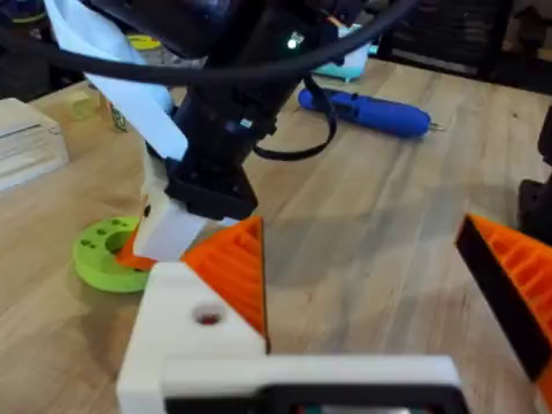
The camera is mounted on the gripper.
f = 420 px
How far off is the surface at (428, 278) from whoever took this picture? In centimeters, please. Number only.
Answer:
40.2
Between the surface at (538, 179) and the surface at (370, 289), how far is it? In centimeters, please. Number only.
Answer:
33.8
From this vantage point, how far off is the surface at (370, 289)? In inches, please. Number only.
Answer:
15.2
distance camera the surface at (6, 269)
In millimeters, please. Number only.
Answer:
367
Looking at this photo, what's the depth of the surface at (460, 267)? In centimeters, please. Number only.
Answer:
41.8
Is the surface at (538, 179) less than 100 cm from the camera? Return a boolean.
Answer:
True
